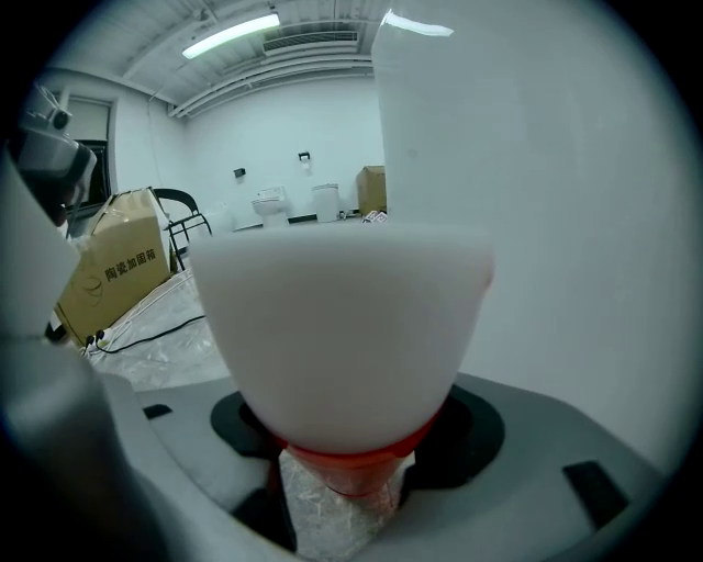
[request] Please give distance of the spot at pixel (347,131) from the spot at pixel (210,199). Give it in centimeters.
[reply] ~267.7 cm
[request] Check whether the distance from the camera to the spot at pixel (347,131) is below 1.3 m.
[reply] No.
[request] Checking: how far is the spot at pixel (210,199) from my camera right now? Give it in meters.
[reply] Estimated at 2.280 m.
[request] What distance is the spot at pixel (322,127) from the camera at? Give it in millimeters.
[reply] Roughly 2070 mm from the viewpoint.
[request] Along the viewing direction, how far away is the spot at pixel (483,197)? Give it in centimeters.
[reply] 10.4 cm, roughly.
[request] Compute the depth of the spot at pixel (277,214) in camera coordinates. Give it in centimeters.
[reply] Depth: 211.1 cm.
